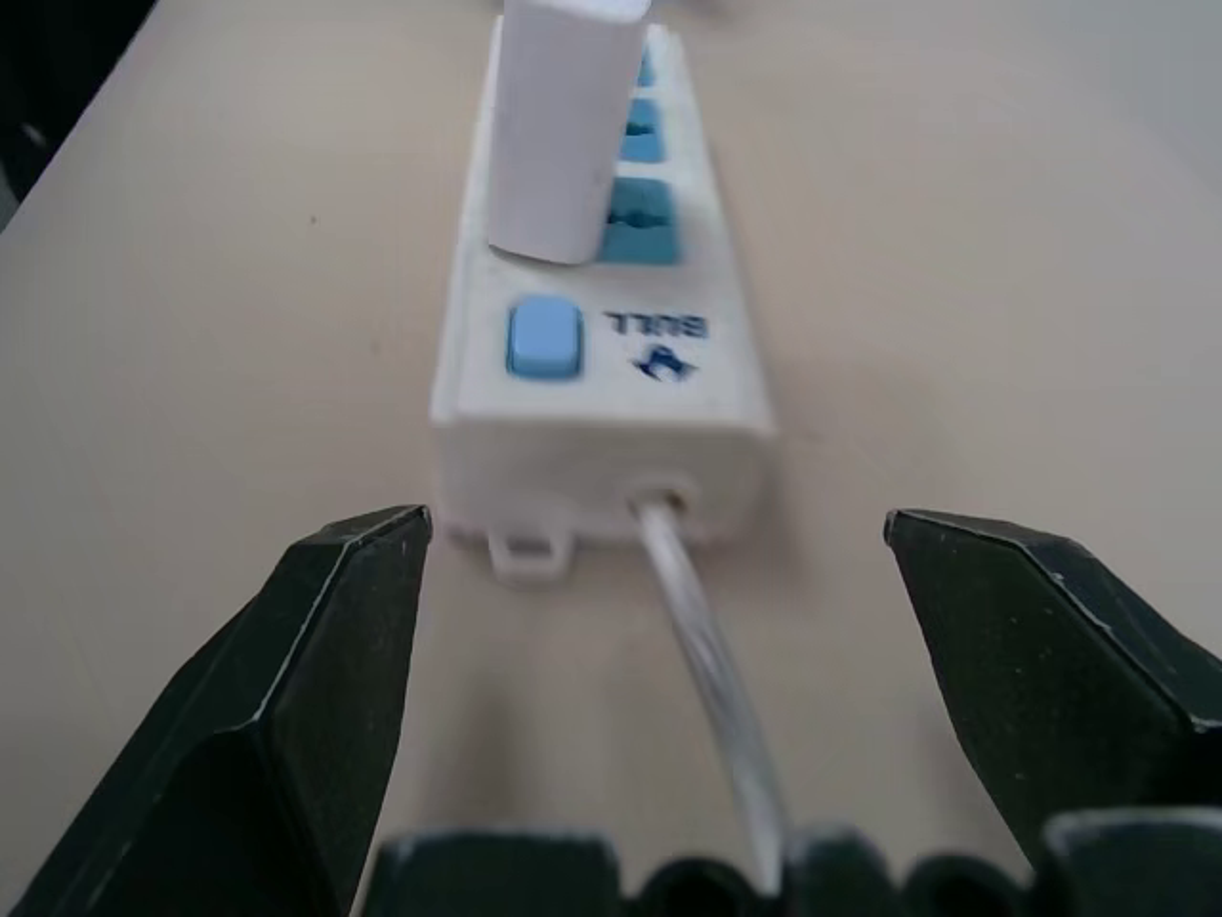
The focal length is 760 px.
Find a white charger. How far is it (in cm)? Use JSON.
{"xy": [600, 383], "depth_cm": 12.9}
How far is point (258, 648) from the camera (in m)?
0.063
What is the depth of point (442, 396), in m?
0.126
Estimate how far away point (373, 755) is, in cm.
7.8
